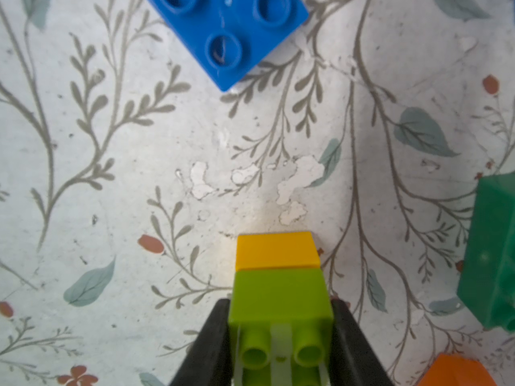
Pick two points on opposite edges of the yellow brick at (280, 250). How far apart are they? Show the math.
Actual span ~ 3.2 cm
Edges: (236, 253), (316, 249)
Apparent span = sqrt((316 - 236)**2 + (253 - 249)**2) = 80 px
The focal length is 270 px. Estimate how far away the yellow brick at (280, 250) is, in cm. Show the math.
Depth = focal length * actual span / apparent span = 270 * 3.2 / 80 = 10.8 cm
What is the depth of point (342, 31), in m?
0.09
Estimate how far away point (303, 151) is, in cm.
10.7
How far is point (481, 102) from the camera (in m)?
0.11
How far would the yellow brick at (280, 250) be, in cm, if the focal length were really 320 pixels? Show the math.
Depth = focal length * actual span / apparent span = 320 * 3.2 / 80 = 12.8 cm
